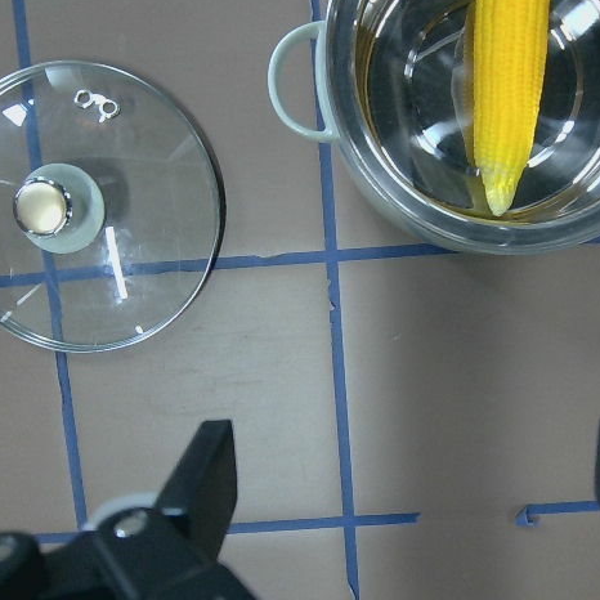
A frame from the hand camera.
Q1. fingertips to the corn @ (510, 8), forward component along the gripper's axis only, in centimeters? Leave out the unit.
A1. 25.4

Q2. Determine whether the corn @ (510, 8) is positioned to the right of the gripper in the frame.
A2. Yes

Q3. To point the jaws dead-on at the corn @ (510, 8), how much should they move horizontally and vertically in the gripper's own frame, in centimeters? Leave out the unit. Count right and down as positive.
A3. [6.9, -16.4]

